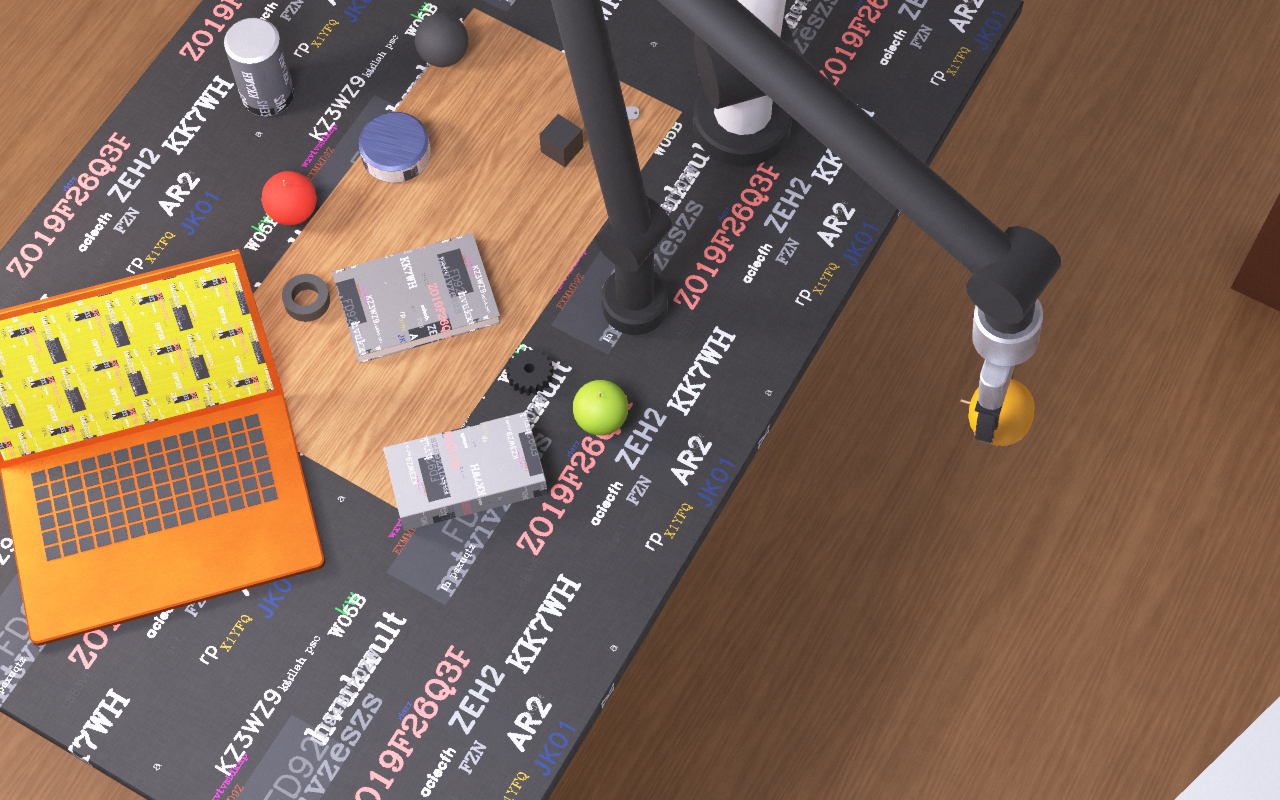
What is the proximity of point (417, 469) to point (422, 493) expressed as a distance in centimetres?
3.0

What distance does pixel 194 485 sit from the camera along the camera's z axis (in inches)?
92.98

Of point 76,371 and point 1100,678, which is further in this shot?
point 1100,678

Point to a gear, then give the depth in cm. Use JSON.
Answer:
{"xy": [532, 378], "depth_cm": 241.2}

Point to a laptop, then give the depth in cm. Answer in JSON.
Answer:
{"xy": [147, 449], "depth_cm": 238.2}

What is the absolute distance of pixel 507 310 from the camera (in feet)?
8.104

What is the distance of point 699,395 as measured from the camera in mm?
2421

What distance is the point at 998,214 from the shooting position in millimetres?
3420

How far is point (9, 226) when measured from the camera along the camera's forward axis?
11.230ft

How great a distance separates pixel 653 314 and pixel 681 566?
30.3cm

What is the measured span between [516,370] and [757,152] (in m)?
0.405

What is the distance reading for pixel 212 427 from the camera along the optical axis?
2.393 m

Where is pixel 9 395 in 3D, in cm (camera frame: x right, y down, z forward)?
(-70.0, -0.5, 231.7)

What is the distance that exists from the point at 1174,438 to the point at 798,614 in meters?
0.660

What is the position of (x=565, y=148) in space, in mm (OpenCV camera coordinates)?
(-90, -304, 2521)

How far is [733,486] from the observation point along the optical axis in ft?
7.816

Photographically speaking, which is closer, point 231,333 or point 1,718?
point 231,333

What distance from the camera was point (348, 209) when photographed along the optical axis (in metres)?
2.531
